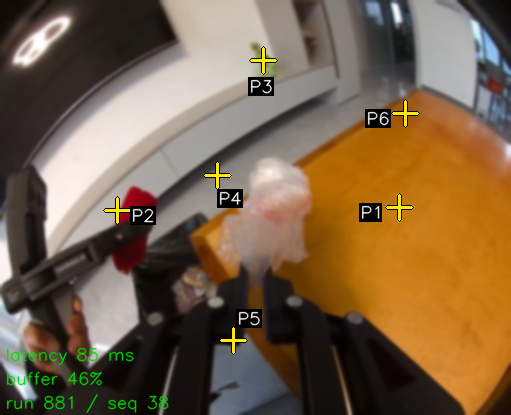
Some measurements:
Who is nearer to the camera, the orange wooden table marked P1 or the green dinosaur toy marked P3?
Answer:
the orange wooden table
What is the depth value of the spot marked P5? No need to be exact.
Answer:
62 millimeters
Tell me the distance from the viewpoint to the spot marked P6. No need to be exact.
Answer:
283 millimeters
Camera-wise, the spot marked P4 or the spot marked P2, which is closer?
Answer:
the spot marked P2
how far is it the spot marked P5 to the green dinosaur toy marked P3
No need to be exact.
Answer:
1199 millimeters
